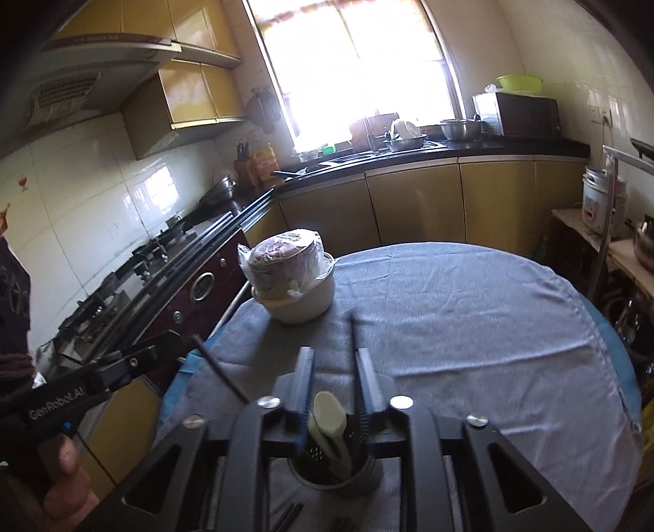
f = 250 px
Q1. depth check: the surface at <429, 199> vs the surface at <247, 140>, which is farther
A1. The surface at <247, 140> is further.

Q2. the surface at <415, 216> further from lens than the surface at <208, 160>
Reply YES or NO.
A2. NO

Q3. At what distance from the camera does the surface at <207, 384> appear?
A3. Maybe 433 millimeters.

